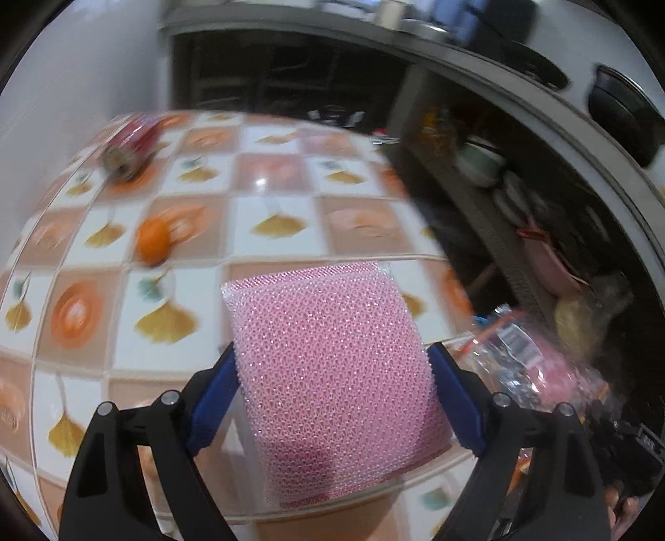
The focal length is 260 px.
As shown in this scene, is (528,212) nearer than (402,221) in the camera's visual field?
No

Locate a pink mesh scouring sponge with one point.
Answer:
[336,374]

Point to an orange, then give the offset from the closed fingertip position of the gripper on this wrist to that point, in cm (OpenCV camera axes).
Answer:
[152, 246], offset (-14.6, -6.3, 3.9)

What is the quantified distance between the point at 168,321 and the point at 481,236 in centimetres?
74.3

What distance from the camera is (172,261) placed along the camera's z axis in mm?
189

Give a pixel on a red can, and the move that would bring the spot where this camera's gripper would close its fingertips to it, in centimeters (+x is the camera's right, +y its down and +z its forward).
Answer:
(131,149), offset (-23.7, -18.9, 7.1)

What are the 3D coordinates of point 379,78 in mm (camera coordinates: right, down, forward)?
(250, -1076, 1035)

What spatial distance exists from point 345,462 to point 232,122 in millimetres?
482

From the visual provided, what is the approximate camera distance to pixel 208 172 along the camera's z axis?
0.885ft

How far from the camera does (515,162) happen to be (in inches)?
32.30

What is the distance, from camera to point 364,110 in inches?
45.45

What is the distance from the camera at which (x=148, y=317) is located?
156 millimetres

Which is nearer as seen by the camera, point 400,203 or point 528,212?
point 400,203

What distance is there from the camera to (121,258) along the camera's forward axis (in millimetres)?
175

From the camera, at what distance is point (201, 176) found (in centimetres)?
26.2

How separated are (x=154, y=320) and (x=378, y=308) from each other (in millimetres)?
161

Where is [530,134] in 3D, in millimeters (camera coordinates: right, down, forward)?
(829, -612, 699)

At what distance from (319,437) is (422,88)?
3.385 ft

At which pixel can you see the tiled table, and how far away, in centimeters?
[274, 207], 25.7 centimeters

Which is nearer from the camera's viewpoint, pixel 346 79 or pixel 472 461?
pixel 472 461

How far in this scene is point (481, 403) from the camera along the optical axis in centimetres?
6.7
